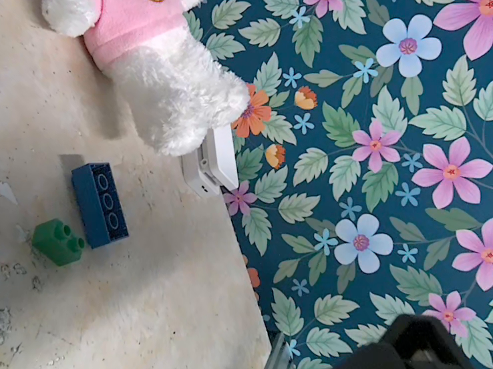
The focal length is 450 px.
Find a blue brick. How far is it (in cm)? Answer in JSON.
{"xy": [94, 181], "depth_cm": 37.1}
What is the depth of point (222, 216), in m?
0.699
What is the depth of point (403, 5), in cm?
68.7
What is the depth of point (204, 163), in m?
0.617
